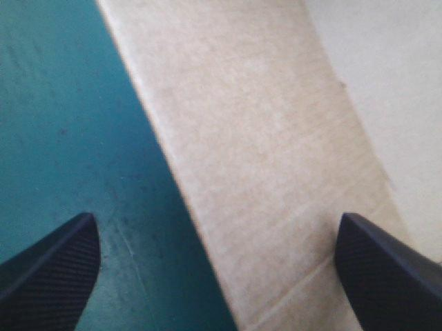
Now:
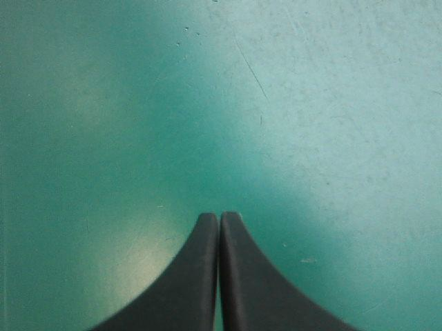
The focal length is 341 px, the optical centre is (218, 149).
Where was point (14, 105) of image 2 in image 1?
out of view
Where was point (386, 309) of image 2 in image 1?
out of view
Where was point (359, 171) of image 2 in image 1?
out of view
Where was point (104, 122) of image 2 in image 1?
out of view
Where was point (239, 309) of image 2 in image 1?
on the gripper
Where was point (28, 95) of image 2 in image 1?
out of view
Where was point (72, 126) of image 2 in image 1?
out of view
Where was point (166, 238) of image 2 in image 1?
out of view
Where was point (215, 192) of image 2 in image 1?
out of view
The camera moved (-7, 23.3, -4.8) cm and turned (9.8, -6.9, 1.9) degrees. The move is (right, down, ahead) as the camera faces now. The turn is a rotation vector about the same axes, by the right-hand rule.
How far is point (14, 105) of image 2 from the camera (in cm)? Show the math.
In image 1: out of view, so can't triangulate
Depth ≈ 27.8 cm
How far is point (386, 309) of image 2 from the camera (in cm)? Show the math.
In image 1: out of view, so can't triangulate
Depth ≈ 20.9 cm
